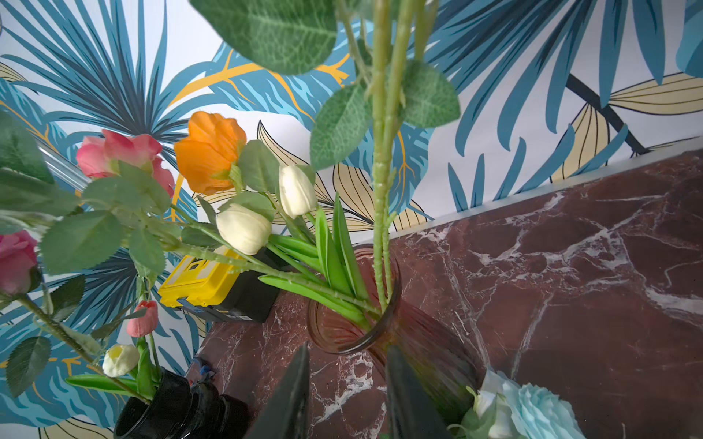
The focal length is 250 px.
teleop here, will the white bloom seen at 245,227 fit between the pads at 0.7in open? Reply YES or NO.

NO

From end to end, how long is the white bloom seen at 245,227?

1.8in

Say which is more distant from the camera: the glossy black vase seen at 186,412 or the white bloom seen at 245,227.

the glossy black vase

